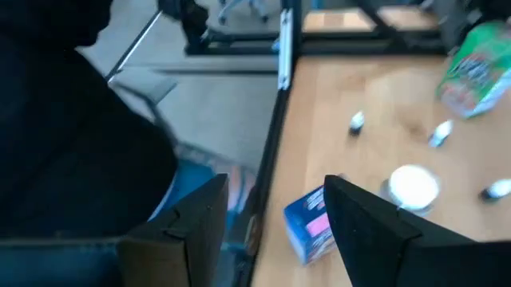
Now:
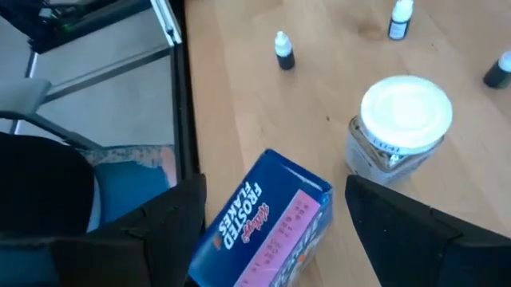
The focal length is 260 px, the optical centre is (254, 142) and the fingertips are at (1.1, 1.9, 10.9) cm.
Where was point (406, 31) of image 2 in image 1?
[440, 145]
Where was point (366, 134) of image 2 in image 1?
[388, 189]
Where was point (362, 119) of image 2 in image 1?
[389, 181]
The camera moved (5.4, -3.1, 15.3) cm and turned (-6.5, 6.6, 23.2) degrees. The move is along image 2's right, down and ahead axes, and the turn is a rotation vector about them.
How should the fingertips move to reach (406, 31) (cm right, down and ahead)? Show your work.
Match in image 1: (440, 145)
Lens distortion: small, but the point shifts too little to triangulate reliably
Estimated depth ≈ 27.2 cm
Right of the camera ≈ 16.1 cm
Down from the camera ≈ -11.7 cm
From the fingertips = (right, down, depth) - fingertips = (16.1, -11.7, 27.2) - (1.1, 1.9, 10.9) = (15.0, -13.6, 16.3) cm
Between the fingers? no
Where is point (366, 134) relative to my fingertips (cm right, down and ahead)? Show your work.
Match in image 1: (388, 189)
Lens distortion: small, but the point shifts too little to triangulate reliably
Estimated depth ≈ 15.0 cm
Right of the camera = (x - centre x) × depth / focal length = (366 - 254) × 15.0 / 260 = 6.5 cm
Down from the camera = (y - centre y) × depth / focal length = (134 - 142) × 15.0 / 260 = -0.5 cm
From the fingertips = (right, down, depth) - fingertips = (6.5, -0.5, 15.0) - (1.1, 1.9, 10.9) = (5.4, -2.4, 4.1) cm
Between the fingers? no
